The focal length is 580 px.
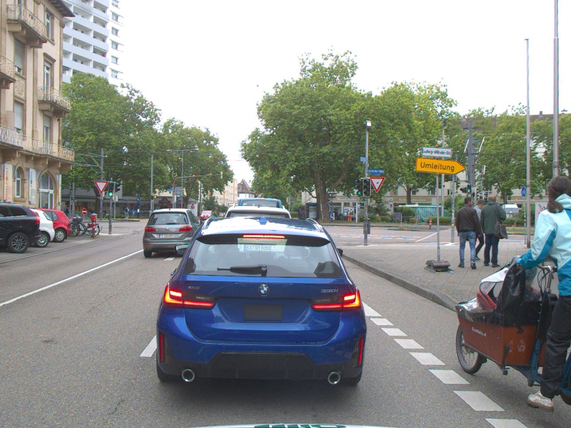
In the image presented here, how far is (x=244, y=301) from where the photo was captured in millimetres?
4268

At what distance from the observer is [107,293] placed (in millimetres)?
10720

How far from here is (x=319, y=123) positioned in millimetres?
73601

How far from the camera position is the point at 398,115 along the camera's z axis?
71.6 meters

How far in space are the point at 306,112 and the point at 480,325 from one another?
6480cm

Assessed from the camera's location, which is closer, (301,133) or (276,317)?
(276,317)

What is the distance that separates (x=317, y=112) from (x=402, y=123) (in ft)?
33.7

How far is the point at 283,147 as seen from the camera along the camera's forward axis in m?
69.9

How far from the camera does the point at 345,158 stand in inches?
2773

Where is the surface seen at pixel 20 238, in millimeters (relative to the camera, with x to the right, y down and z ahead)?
(-9420, 815, 20246)

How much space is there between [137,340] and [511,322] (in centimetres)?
429

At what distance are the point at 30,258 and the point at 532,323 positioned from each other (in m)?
18.0

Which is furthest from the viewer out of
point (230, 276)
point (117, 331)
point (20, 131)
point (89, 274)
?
point (20, 131)

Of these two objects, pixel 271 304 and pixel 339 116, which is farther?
pixel 339 116

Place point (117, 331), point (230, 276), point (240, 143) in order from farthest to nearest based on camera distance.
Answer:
point (240, 143) → point (117, 331) → point (230, 276)

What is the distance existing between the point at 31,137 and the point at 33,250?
59.7ft

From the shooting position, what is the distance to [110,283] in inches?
478

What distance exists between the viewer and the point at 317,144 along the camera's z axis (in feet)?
253

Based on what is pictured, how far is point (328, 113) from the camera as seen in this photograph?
223 ft

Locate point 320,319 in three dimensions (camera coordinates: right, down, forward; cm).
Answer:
(26, 77, 439)

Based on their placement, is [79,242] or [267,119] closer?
[79,242]

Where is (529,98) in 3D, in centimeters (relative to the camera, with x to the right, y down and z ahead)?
(958, -433, 2288)

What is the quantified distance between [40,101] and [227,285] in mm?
38354
